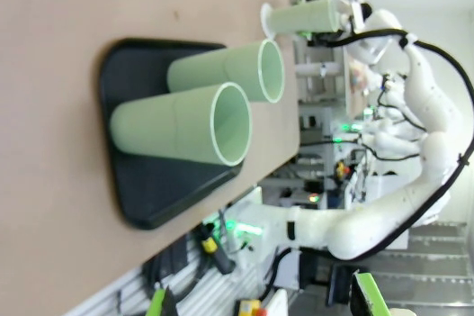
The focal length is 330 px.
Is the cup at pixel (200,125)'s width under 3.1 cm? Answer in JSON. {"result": false}
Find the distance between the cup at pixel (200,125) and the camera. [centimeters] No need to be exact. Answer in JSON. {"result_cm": 31}
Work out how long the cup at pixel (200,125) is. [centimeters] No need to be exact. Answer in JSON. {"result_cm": 17}
